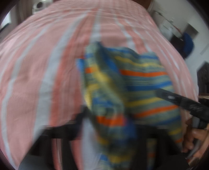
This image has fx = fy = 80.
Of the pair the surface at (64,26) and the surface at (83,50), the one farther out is the surface at (64,26).
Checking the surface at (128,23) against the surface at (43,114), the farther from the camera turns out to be the surface at (128,23).
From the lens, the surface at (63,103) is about 0.086 meters away.
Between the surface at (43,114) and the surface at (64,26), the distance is 0.235 meters.
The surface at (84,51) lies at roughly 0.131 meters from the camera.
